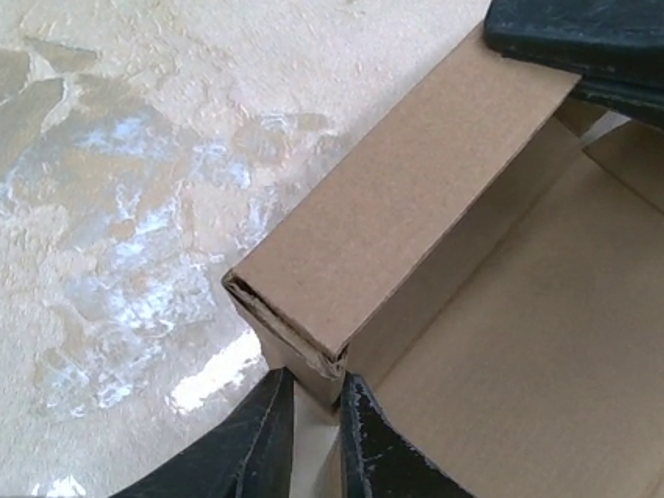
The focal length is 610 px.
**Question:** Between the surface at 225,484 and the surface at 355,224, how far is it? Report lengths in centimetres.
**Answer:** about 5 cm

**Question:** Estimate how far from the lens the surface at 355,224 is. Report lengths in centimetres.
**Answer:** about 11 cm

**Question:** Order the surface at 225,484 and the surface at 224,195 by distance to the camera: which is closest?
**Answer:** the surface at 225,484

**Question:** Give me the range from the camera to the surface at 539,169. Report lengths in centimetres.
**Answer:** about 20 cm

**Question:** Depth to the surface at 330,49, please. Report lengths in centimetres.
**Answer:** about 22 cm

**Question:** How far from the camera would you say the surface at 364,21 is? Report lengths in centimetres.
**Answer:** about 22 cm

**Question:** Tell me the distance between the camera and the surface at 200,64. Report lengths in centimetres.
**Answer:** about 21 cm

